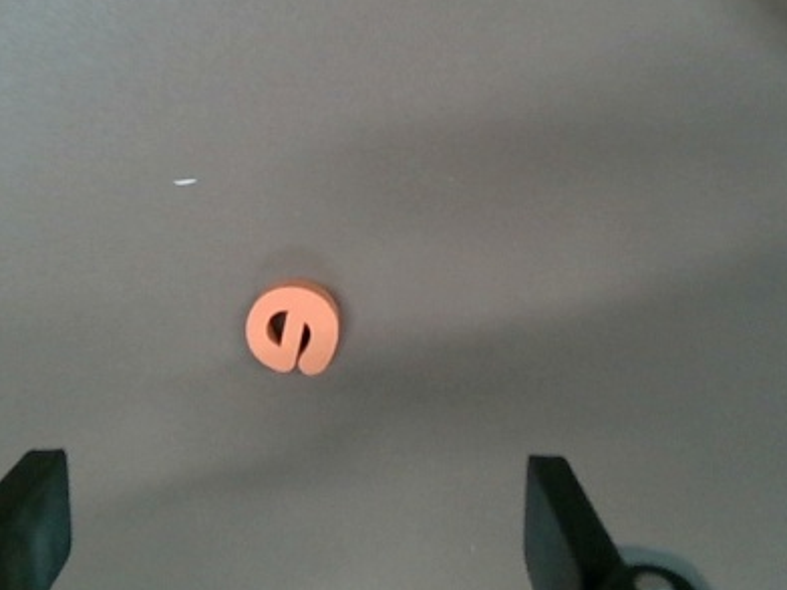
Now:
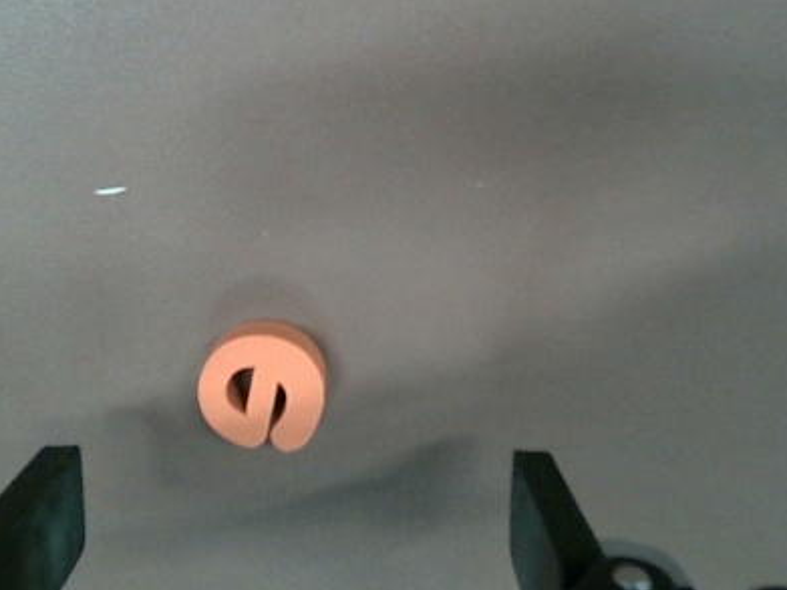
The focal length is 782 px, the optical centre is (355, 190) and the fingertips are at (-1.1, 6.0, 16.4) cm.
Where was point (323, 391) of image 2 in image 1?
[337, 331]
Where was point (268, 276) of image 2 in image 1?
[301, 247]
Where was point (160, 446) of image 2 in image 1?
[215, 371]
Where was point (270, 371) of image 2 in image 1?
[299, 314]
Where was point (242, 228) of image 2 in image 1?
[281, 211]
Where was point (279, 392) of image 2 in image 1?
[305, 330]
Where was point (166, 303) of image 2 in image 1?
[223, 264]
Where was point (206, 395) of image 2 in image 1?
[251, 331]
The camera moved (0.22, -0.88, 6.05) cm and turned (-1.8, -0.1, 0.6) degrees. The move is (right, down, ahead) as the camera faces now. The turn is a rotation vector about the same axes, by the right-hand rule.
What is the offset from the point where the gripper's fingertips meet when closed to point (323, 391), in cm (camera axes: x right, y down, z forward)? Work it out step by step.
Same point in image 1: (337, 331)
Lens distortion: small
Without the rotation = (337, 331) rotated by (1.8, 0.1, -0.6) degrees = (340, 306)
Disparity in y = 306 - 391 = -85 px
Pixels from centre = 306 - 190 = 116 px
Depth = (focal length × move down - pixels from centre × move ahead) / disparity = (782 × (-0.88) - 116 × 6.05) / (-85) = (-688.16 - 701.8) / (-85) = -1389.96 / (-85) = 16.4 cm
Right of the camera = (x - centre x) × depth / focal length = (323 - 355) × 16.4 / 782 = -0.7 cm
Down from the camera = (y - centre y) × depth / focal length = (391 - 190) × 16.4 / 782 = 4.2 cm
From the fingertips = (right, down, depth) - fingertips = (-0.7, 4.2, 16.4) - (-1.1, 6.0, 16.4) = (0.4, -1.8, 0.0) cm
Between the fingers? maybe
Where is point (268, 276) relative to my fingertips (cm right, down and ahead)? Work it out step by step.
Same point in image 1: (301, 247)
Lens distortion: small
Without the rotation = (301, 247) rotated by (1.8, 0.1, -0.6) degrees = (303, 223)
Disparity in y = 223 - 276 = -53 px
Pixels from centre = 223 - 190 = 33 px
Depth = (focal length × move down - pixels from centre × move ahead) / disparity = (782 × (-0.88) - 33 × 6.05) / (-53) = (-688.16 - 199.65) / (-53) = -887.81 / (-53) = 16.8 cm
Right of the camera = (x - centre x) × depth / focal length = (268 - 355) × 16.8 / 782 = -1.9 cm
Down from the camera = (y - centre y) × depth / focal length = (276 - 190) × 16.8 / 782 = 1.8 cm
From the fingertips = (right, down, depth) - fingertips = (-1.9, 1.8, 16.8) - (-1.1, 6.0, 16.4) = (-0.8, -4.2, 0.4) cm
Between the fingers? no
